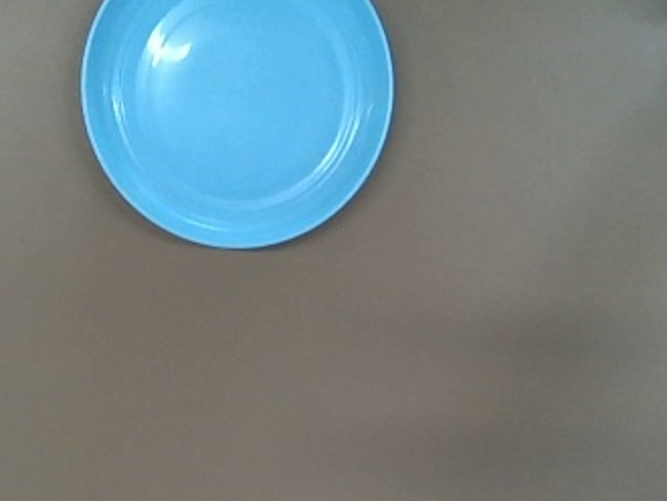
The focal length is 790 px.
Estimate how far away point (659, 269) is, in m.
0.548
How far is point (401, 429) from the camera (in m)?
0.577
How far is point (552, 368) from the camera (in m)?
0.566
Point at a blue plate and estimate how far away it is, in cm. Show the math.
Pixel: (237, 65)
Edges: (98, 16), (377, 155)
Apparent size = √((377 - 98)² + (155 - 16)²) = 312 px
True size ≈ 20.1 cm
Depth = focal length · true size / apparent size = 790 · 20.1 / 312 = 50.9 cm
